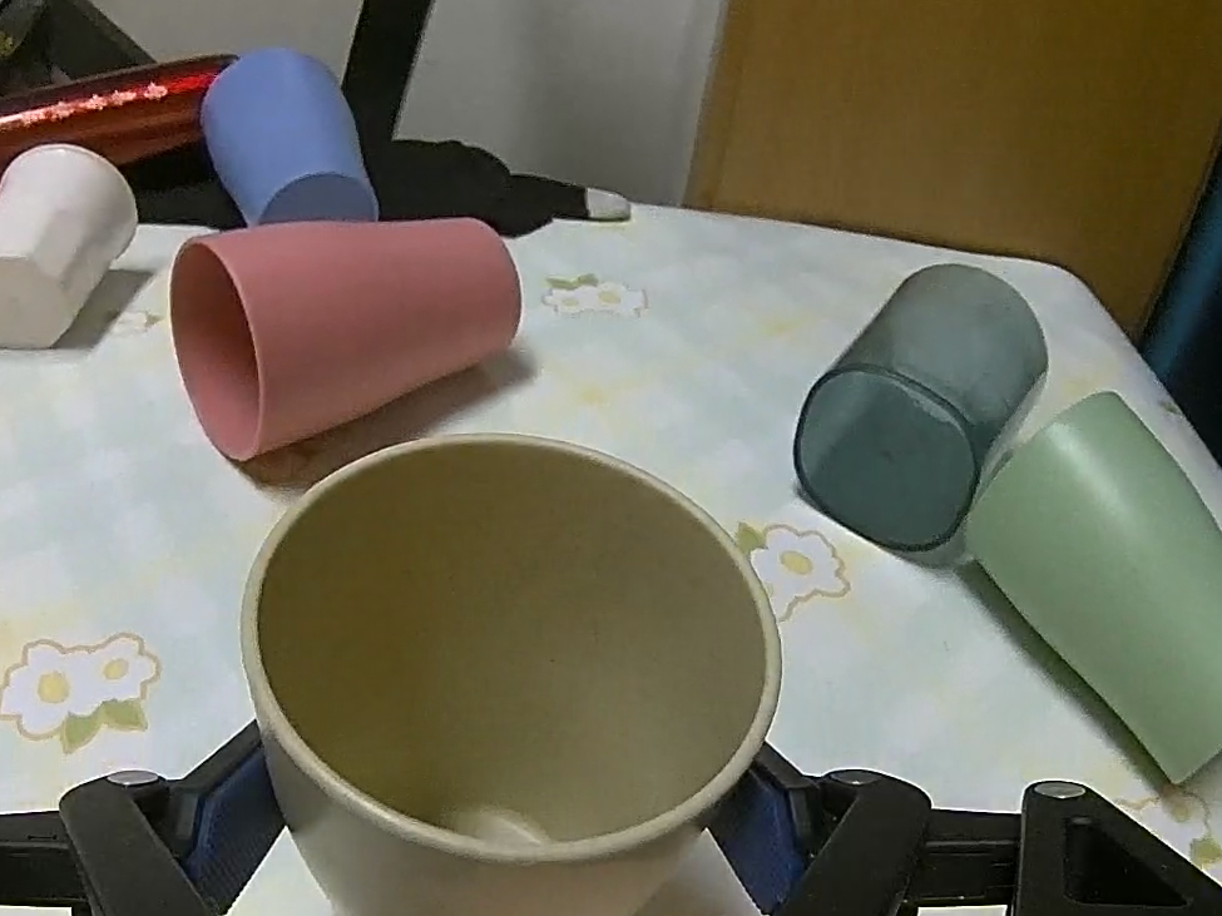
Input: When pixel columns are numbered from the right, which object has the smaller column index, the small white cup at (63, 222) or the pink cup at (300, 328)?
Output: the pink cup
Input: Does a tool sliding straight from the pink cup at (300, 328) to the small white cup at (63, 222) move toward the image's left edge?
Output: yes
